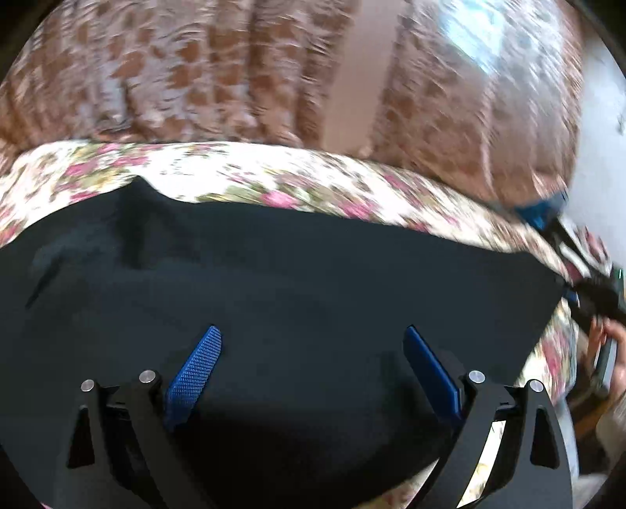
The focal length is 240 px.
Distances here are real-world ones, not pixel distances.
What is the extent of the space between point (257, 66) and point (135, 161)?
279 millimetres

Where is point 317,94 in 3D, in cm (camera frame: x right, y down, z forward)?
(0.9, -35.9, 42.6)

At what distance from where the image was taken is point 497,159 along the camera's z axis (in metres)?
0.483

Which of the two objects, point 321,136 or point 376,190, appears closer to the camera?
point 376,190

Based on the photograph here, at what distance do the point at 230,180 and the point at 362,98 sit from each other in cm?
32.7

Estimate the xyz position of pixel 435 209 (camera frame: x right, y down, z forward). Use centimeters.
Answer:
(24.3, -10.5, 42.9)

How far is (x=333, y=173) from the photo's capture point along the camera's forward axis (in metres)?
0.393

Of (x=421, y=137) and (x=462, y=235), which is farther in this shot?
(x=421, y=137)

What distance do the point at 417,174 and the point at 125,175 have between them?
68.0 cm

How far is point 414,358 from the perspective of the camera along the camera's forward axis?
0.306 feet

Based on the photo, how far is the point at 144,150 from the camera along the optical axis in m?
0.310

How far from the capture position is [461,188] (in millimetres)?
600

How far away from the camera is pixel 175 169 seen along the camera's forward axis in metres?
0.273

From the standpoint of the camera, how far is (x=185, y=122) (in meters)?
0.368

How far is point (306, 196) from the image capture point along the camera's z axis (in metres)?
0.294

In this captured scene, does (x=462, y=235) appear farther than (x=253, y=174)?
Yes

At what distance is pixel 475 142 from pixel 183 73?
67.6 centimetres

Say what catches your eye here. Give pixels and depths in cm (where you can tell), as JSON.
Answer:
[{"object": "flat black pants", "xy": [294, 274]}, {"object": "brown patterned curtain", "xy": [235, 71], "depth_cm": 31.7}]
